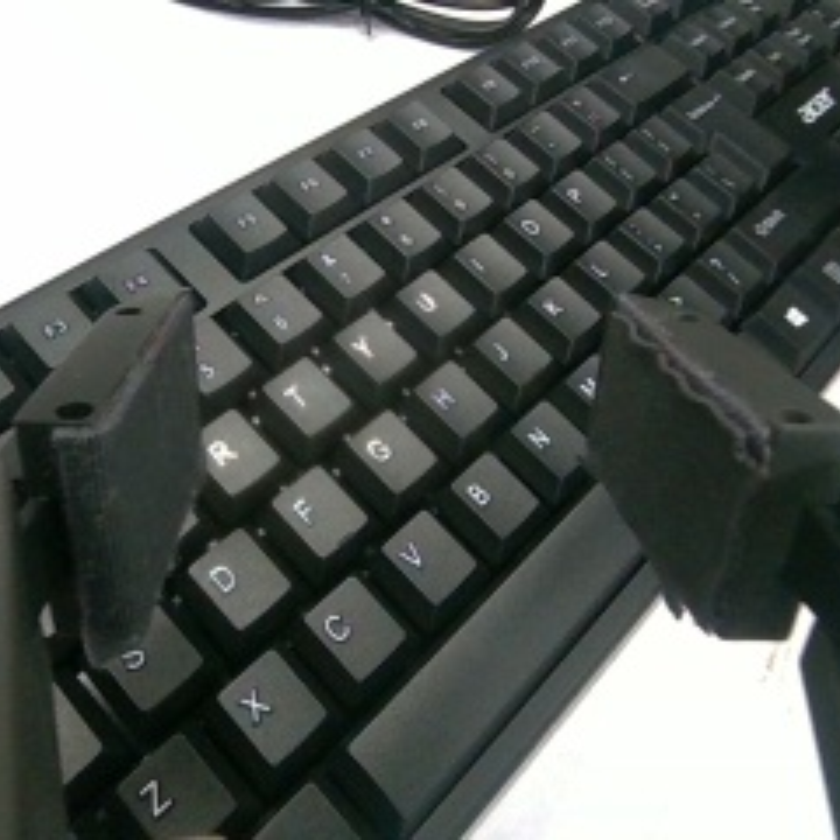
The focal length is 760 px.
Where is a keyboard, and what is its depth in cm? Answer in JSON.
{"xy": [708, 155], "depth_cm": 20.6}
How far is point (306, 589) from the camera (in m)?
0.133
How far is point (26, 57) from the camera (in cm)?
21.1
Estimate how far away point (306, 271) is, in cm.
16.4
